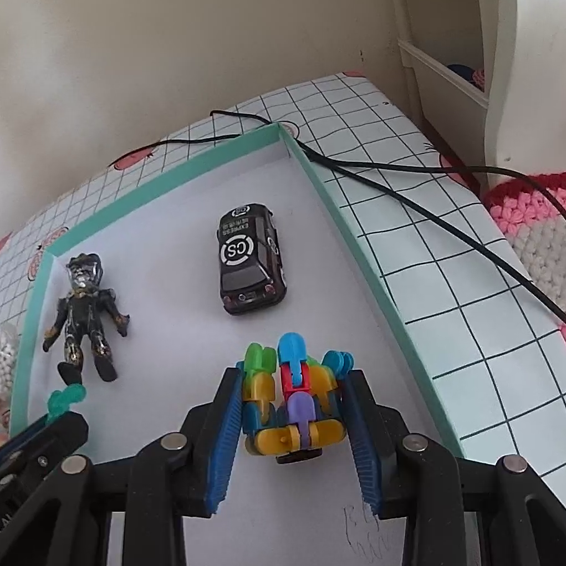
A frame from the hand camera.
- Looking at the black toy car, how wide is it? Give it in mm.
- about 32 mm
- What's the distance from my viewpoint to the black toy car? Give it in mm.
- about 171 mm
